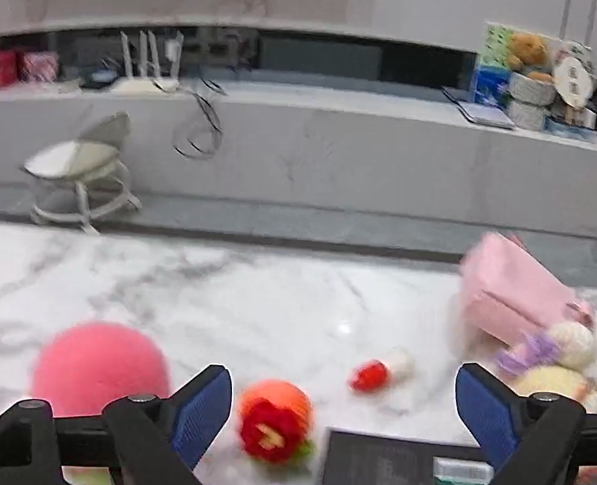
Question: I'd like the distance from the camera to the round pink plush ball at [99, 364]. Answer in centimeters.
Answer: 23.2 centimetres

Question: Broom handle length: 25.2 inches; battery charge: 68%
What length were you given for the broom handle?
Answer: The broom handle's length was given as 25.2 inches.

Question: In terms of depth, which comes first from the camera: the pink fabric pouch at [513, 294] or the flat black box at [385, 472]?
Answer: The flat black box

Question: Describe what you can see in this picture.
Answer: A gripper's two fingers reach over a white marbled surface holding a round pink fuzzy object, an orange and red fuzzy item, a small red and white object, a pink pouch and a flat black object, with a white stool and a long counter behind.

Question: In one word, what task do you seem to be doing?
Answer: Grasping

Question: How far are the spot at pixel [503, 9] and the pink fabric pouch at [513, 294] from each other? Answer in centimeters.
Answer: 139.5 centimetres

